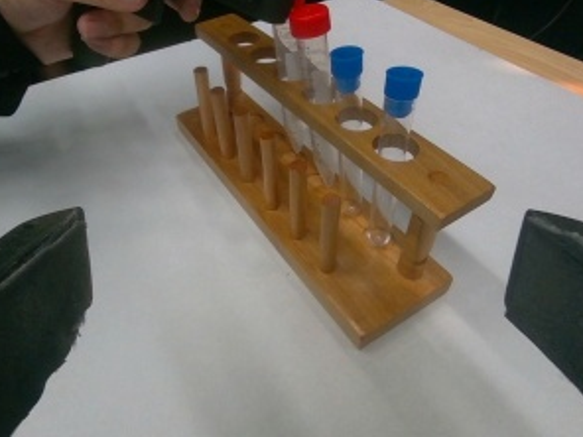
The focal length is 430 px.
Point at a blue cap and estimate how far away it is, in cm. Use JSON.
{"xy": [347, 56], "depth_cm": 20.7}
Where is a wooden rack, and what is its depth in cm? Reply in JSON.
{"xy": [375, 284], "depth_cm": 24.0}
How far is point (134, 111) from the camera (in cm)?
40.5
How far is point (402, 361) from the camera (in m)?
0.224
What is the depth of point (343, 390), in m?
0.215
